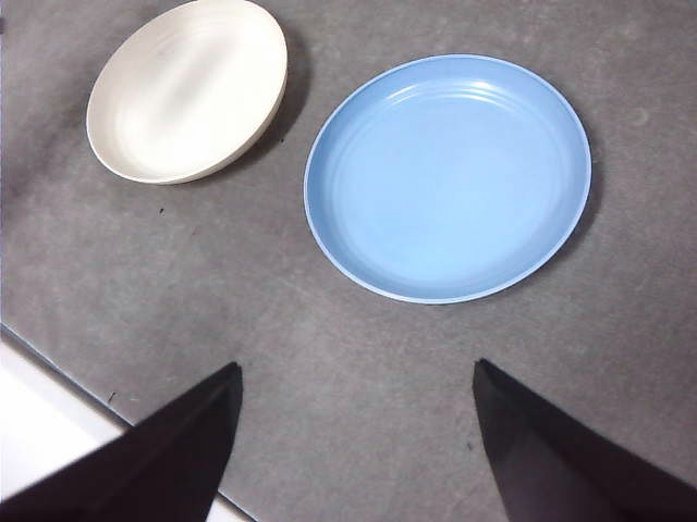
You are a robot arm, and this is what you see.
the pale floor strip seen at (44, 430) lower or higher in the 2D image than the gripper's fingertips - lower
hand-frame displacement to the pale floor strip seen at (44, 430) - 244 mm to the left; 190 mm down; 205 mm forward
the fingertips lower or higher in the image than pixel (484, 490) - higher
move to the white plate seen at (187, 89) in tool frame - 161 mm to the left; 53 mm up; 393 mm forward
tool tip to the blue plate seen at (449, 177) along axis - 262 mm
